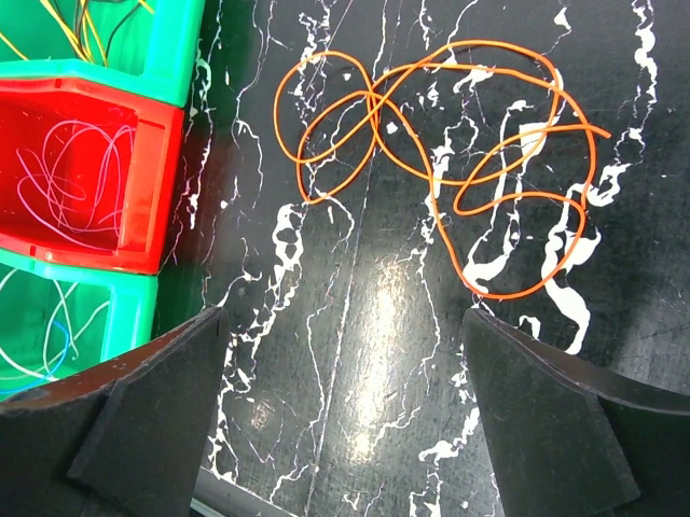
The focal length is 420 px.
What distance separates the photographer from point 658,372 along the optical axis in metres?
0.192

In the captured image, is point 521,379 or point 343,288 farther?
point 343,288

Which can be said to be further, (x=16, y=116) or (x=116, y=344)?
(x=16, y=116)

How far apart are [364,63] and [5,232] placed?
28.4cm

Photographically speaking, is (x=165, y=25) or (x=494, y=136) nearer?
(x=494, y=136)

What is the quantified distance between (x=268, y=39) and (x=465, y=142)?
165 mm

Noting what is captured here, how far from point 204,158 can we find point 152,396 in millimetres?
263

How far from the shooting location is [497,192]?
8.91 inches

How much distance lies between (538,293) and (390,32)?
177 mm

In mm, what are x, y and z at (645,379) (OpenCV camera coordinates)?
(138, 54, 194)

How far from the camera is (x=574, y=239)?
0.209 meters

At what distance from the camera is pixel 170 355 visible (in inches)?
3.96

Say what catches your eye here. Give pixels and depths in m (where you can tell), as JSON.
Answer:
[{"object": "table", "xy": [647, 139], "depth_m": 0.197}, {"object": "orange cable", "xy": [431, 162]}]

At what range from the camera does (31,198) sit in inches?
14.56

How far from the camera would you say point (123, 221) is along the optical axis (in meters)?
0.292

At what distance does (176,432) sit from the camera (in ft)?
0.340

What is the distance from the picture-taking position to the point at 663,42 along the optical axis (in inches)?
7.71

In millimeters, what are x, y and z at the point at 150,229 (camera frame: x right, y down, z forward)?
(-140, -23, 296)
